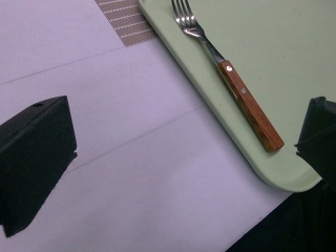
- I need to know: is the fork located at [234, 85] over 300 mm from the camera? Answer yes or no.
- No.
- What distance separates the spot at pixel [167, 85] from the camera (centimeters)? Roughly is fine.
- 22 cm.
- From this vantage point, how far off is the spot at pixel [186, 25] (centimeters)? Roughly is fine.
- 25 cm.
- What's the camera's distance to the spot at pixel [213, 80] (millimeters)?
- 228 mm.
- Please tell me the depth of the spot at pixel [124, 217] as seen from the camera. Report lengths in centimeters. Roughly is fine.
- 16 cm.
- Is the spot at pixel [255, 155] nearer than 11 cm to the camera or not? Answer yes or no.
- No.
